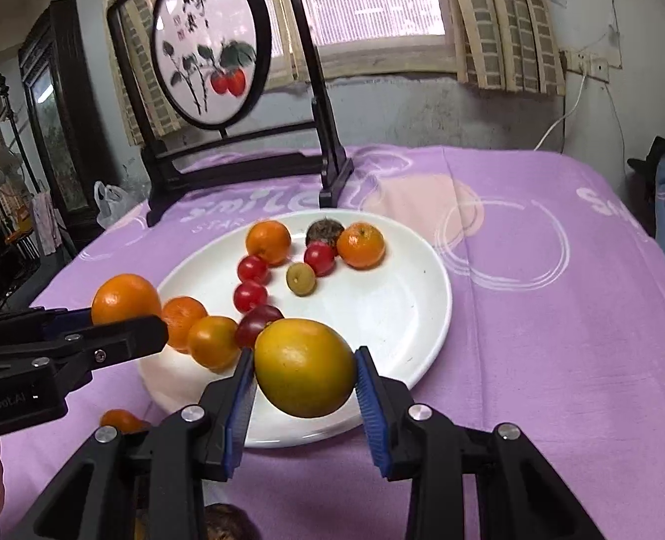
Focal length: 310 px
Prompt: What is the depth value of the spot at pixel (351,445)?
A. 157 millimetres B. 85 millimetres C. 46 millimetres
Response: A

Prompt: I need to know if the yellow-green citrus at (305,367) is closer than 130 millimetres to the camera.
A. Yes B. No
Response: A

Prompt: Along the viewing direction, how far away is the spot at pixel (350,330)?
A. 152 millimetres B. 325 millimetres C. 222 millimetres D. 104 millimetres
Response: C

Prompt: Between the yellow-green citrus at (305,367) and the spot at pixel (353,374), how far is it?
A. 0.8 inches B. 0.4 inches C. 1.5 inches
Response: A

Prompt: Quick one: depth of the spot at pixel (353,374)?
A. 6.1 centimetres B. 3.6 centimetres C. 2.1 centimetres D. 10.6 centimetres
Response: D

